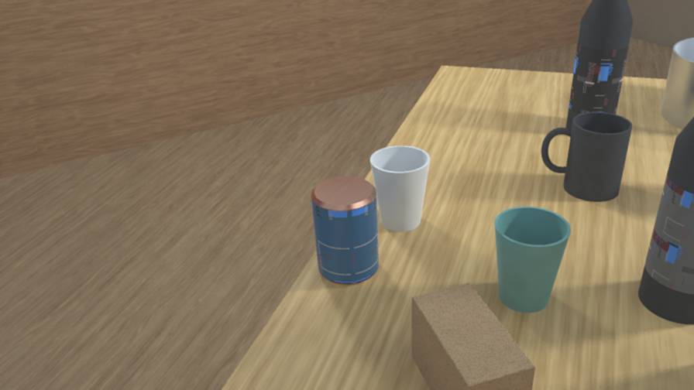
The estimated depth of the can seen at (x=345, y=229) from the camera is 65.8 cm.
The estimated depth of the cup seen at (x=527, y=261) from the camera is 60.3 cm.
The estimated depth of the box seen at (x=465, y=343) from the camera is 50.4 cm.
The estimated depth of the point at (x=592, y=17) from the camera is 92.0 cm.
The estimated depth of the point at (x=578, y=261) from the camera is 71.7 cm.
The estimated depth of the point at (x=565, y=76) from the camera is 125.5 cm.
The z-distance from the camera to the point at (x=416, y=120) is 110.4 cm.
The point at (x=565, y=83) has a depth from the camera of 122.0 cm.
